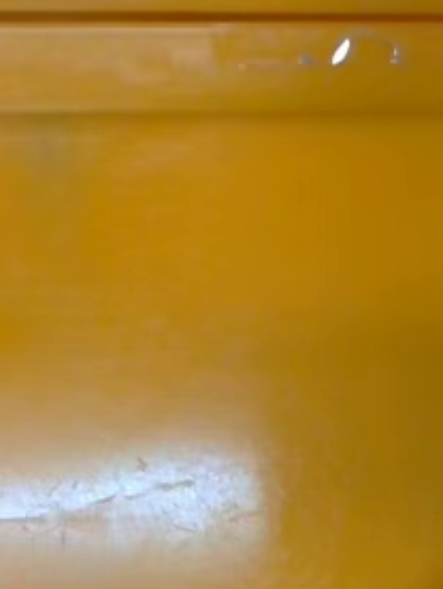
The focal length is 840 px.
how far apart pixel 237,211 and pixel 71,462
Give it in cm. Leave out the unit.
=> 9.2
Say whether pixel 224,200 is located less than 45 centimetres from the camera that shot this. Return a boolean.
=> True
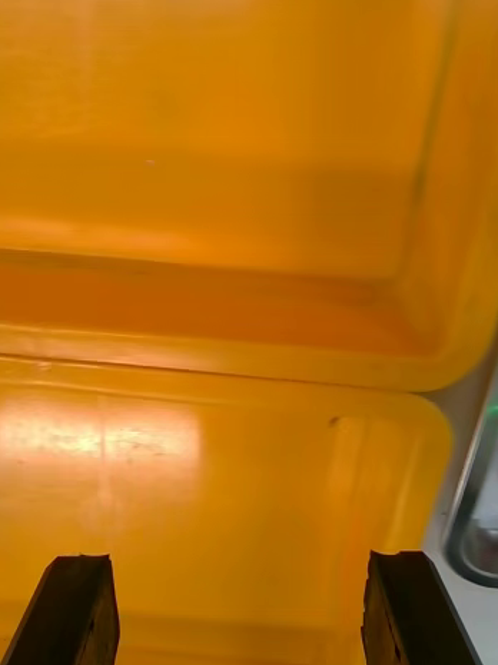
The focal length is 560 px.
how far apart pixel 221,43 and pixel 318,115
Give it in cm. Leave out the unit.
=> 5.1
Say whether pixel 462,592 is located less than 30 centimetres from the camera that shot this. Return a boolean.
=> False
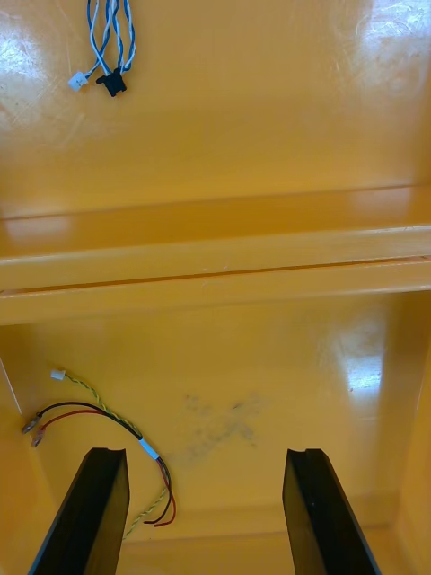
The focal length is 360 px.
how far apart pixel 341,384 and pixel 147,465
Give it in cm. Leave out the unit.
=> 16.6
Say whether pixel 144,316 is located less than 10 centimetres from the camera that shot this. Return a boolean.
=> False
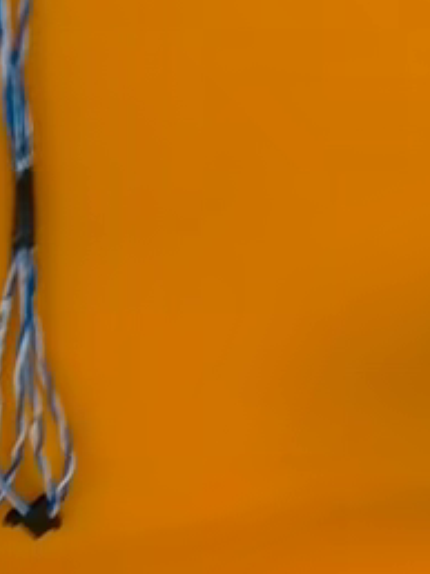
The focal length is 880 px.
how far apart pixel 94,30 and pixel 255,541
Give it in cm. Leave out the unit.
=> 13.3
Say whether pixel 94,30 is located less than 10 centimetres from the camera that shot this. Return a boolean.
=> False
